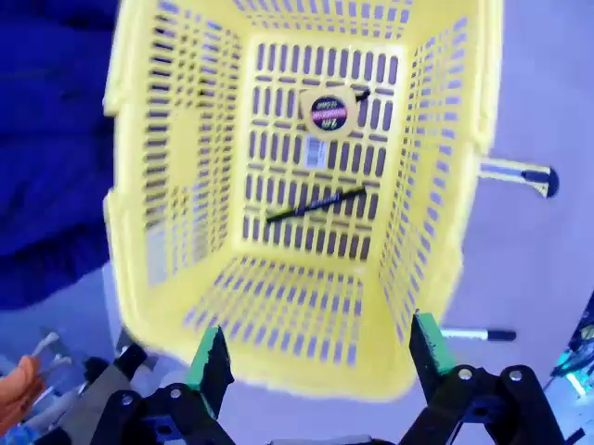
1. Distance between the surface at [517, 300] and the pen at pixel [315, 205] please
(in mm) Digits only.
309
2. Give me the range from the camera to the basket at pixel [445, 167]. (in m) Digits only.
0.216
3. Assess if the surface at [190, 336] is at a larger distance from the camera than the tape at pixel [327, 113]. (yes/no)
no
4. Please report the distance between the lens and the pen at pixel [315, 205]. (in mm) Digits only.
390
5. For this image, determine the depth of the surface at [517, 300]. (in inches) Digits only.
15.1
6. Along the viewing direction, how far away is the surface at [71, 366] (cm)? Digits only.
205.9
